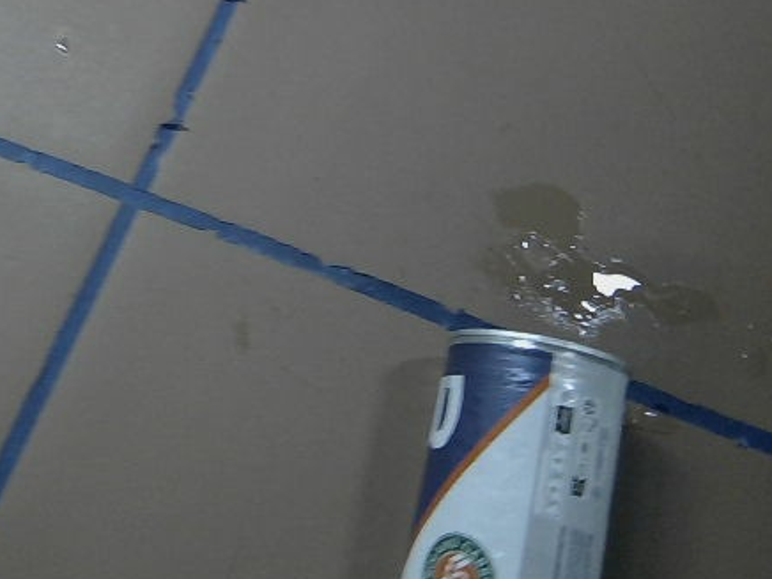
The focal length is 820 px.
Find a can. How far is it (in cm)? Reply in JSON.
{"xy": [516, 501], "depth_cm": 30.7}
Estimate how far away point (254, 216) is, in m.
0.418
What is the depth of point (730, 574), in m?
0.360
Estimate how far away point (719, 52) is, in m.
0.446
